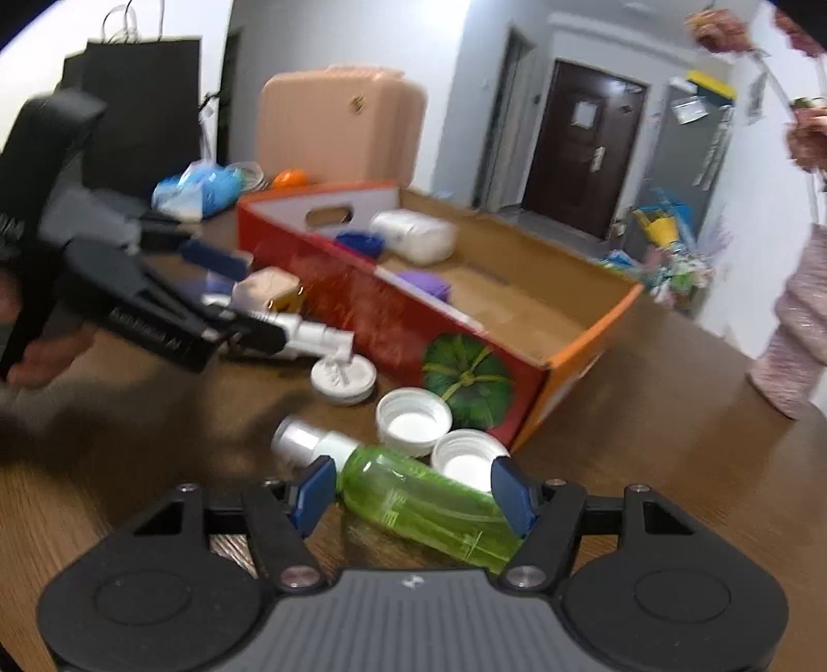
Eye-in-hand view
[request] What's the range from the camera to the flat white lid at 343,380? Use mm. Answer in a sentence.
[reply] Seen from the camera, the flat white lid at 343,380 lies at a depth of 229 mm.
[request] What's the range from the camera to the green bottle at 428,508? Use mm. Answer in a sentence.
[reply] Seen from the camera, the green bottle at 428,508 lies at a depth of 150 mm.
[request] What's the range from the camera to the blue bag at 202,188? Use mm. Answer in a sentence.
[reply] Seen from the camera, the blue bag at 202,188 lies at a depth of 436 mm.
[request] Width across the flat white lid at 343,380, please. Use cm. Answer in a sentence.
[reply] The physical width of the flat white lid at 343,380 comes out to 4.0 cm.
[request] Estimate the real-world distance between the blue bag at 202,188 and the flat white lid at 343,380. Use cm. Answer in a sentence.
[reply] The flat white lid at 343,380 lies at a distance from the blue bag at 202,188 of about 42.3 cm.
